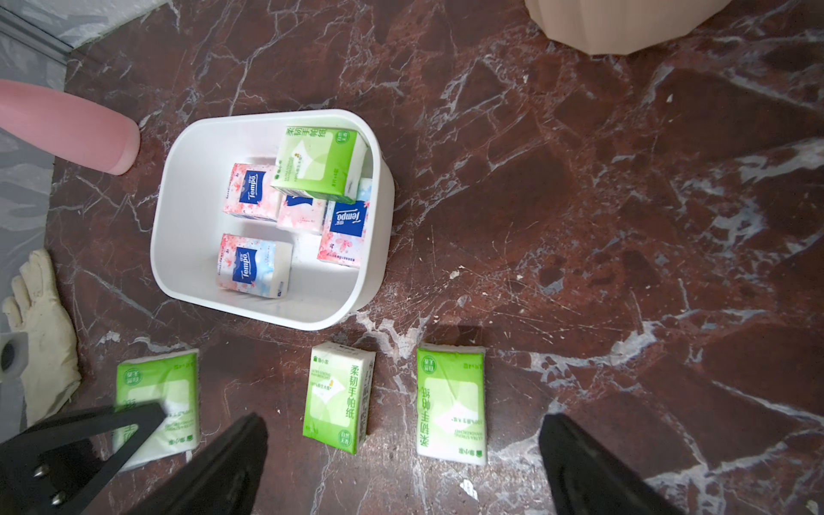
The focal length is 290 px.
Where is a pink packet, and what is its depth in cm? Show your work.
Pixel: (253, 199)
Opposite edges: (250, 218), (258, 164)
Size in pixels = sqrt((258 - 250)^2 + (218 - 164)^2) = 55 px
True size ≈ 5.3 cm
Distance = focal length * true size / size in pixels = 290 * 5.3 / 55 = 27.9 cm
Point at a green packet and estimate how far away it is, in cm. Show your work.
Pixel: (450, 367)
Opposite edges: (417, 404), (484, 404)
Size in pixels = 484 - 417 = 67 px
True size ≈ 5.0 cm
Distance = focal length * true size / size in pixels = 290 * 5.0 / 67 = 21.6 cm
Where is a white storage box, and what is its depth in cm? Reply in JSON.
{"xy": [330, 290], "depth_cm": 28.5}
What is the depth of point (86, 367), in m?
0.42
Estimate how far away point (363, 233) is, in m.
0.25
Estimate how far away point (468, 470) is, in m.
0.23
